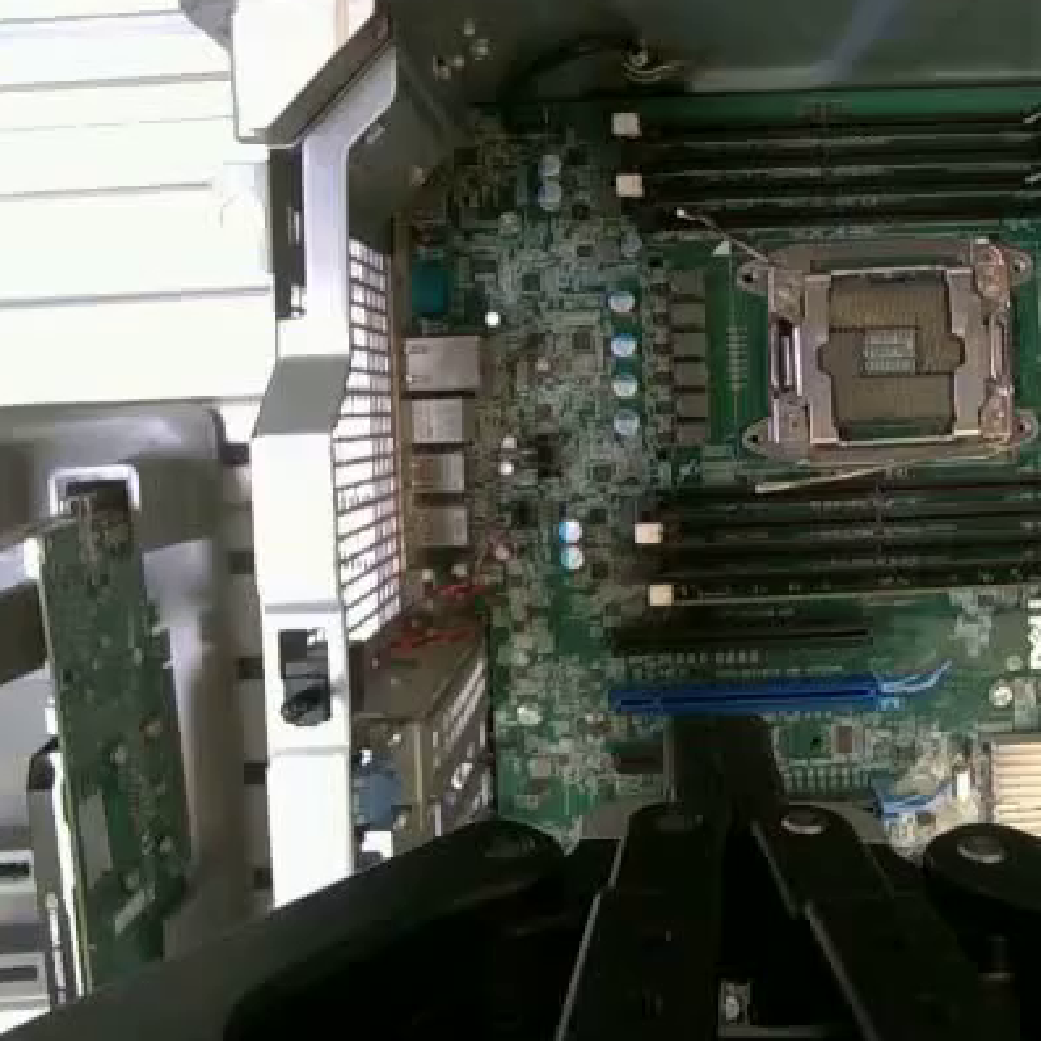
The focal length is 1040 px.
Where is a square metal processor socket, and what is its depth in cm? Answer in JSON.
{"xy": [890, 357], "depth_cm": 35.4}
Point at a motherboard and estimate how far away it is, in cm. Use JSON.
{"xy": [861, 418], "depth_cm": 35.4}
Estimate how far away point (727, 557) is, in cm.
35.2
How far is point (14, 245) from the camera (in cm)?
37.6
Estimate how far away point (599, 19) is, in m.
0.28
